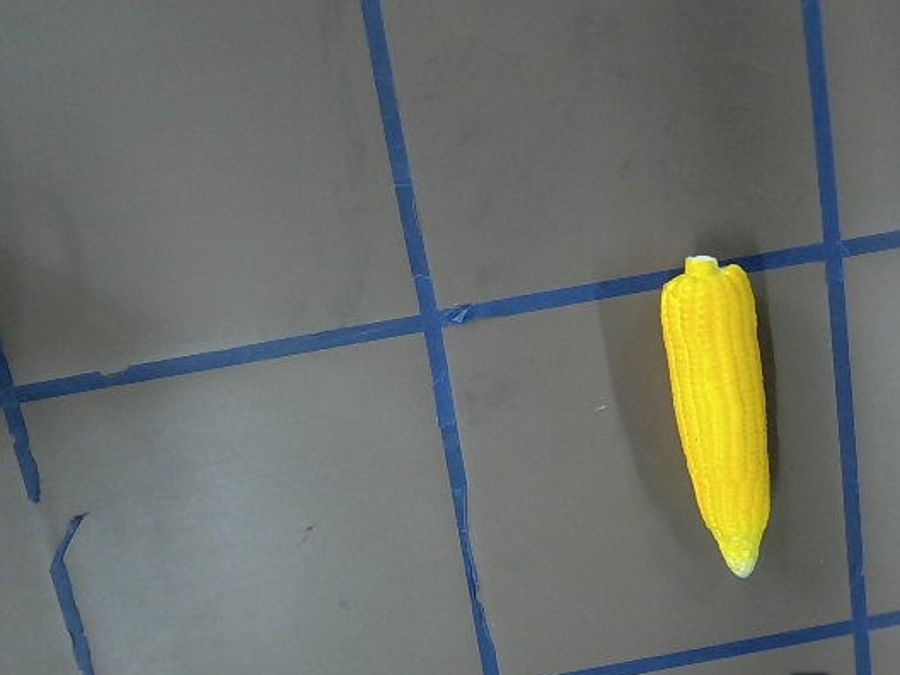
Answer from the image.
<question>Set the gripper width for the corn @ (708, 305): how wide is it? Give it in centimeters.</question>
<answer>For the corn @ (708, 305), the width is 4.7 centimeters.</answer>
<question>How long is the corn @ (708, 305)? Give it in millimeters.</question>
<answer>The real-world length of the corn @ (708, 305) comes to approximately 190 millimeters.</answer>
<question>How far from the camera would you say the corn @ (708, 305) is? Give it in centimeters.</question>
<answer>The corn @ (708, 305) has a depth from the camera of 42.1 centimeters.</answer>
